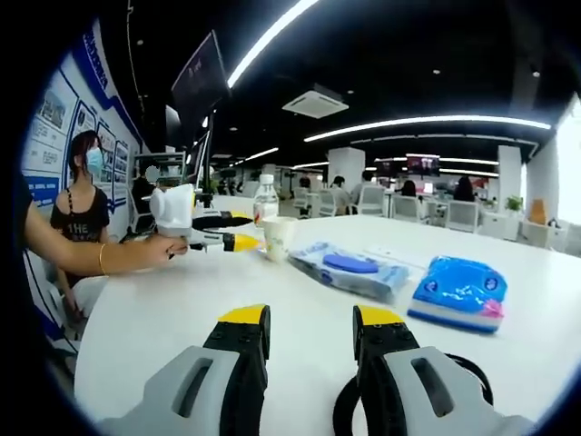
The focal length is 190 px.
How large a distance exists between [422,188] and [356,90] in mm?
2065

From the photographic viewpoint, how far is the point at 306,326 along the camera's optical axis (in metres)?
0.203

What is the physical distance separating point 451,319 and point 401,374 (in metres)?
0.200

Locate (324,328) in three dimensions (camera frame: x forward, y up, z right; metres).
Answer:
(0.200, -0.124, 0.021)

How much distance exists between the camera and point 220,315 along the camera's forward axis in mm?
207

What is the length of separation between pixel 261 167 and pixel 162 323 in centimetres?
530.3

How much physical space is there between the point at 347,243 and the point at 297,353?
0.425 m

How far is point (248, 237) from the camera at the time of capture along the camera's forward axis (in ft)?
1.143

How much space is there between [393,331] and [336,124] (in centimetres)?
492.6

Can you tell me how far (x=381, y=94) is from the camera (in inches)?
107.46

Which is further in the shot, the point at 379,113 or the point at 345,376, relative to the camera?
the point at 379,113

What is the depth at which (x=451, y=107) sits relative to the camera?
2.467 m

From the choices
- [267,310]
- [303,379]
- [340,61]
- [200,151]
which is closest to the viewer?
[267,310]

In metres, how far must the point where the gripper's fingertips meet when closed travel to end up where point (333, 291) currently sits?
0.174

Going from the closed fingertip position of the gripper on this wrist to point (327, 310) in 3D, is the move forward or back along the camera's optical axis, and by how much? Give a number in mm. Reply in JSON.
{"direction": "forward", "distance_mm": 111}

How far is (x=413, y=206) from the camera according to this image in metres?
2.372

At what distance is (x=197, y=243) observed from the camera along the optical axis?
0.294 m

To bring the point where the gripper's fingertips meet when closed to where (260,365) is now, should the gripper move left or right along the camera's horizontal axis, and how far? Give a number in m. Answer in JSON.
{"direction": "left", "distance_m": 0.030}

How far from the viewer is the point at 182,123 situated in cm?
90.2

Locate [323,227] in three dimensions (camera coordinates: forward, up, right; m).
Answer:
(0.805, -0.024, 0.070)

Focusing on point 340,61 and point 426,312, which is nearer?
point 426,312

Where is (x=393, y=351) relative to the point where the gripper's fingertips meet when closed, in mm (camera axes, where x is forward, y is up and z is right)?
(-68, 3, 24)

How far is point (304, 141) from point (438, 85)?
12.099 feet

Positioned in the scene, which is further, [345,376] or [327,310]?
[327,310]

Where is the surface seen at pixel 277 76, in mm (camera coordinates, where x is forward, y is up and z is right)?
(2451, 2335, -476)

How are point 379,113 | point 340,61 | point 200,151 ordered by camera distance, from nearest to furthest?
1. point 200,151
2. point 340,61
3. point 379,113

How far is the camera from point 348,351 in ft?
0.522
